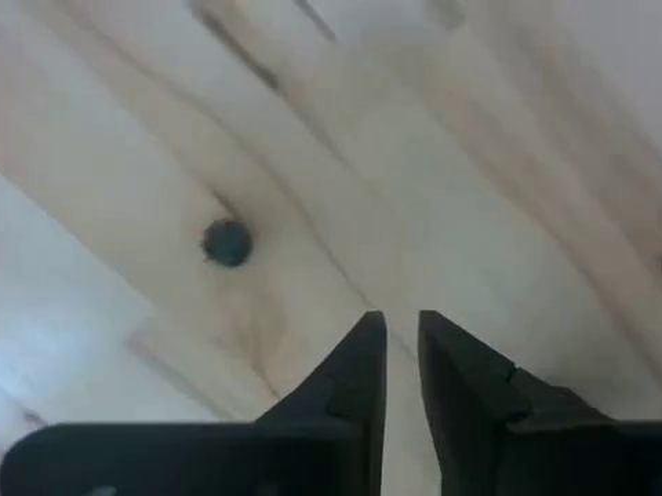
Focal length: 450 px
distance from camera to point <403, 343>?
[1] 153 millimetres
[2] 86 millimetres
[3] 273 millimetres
1
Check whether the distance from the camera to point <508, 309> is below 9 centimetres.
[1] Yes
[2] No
2
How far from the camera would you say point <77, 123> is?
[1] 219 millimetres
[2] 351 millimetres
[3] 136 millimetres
3
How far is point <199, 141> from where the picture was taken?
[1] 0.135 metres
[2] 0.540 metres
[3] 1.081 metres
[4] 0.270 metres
1
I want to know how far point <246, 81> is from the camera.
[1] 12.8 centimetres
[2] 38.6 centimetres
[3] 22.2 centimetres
1
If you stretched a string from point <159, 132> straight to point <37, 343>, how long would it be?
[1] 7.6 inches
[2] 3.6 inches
2
